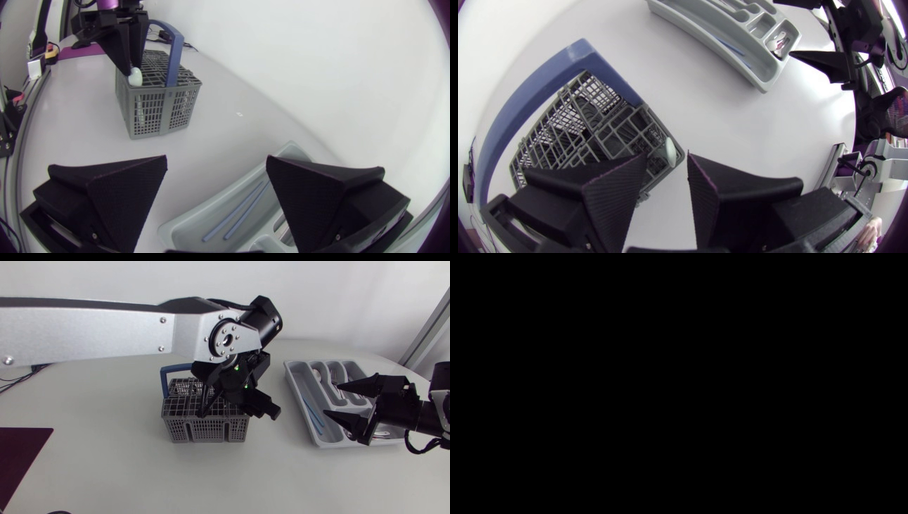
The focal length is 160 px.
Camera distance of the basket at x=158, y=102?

27.7 centimetres.

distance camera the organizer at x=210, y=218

21.6 centimetres.

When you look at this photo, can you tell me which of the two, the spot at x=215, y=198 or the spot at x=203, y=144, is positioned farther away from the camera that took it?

The spot at x=203, y=144.

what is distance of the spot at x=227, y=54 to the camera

86.9 centimetres.

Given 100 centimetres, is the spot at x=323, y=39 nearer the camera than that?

Yes.

